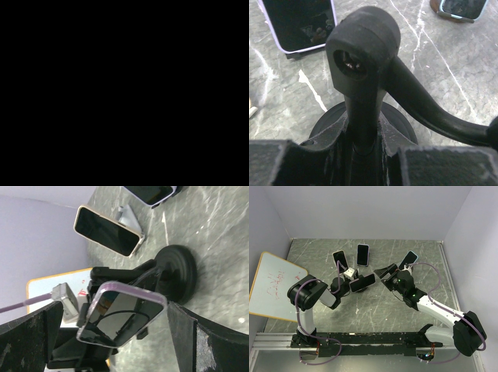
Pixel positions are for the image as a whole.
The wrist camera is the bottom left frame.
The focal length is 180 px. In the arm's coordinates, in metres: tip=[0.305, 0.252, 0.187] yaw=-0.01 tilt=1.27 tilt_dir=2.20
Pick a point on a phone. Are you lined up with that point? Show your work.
Phone: at (121, 319)
Where the gripper would land, going straight down: (242, 299)
Error right in the image ≈ -0.054 m
Error up in the image ≈ -0.021 m
Image right, in the arm's axes = (cos(yaw), sin(yaw)) = (cos(-0.01), sin(-0.01)) = (1.000, -0.010)
Image up, in the arm's axes = (-sin(yaw), cos(yaw)) = (0.010, 1.000)
Move = error right · image right + error up · image up = -0.054 · (1.000, -0.010) + (-0.021) · (0.010, 1.000) = (-0.054, -0.020) m
Target = tip + move = (0.305, 0.252) + (-0.054, -0.020) = (0.251, 0.232) m
Distance to move = √((-0.054)² + (-0.020)²) = 0.058 m
Lined up (within 0.02 m)? 0.058 ≥ 0.02, so no
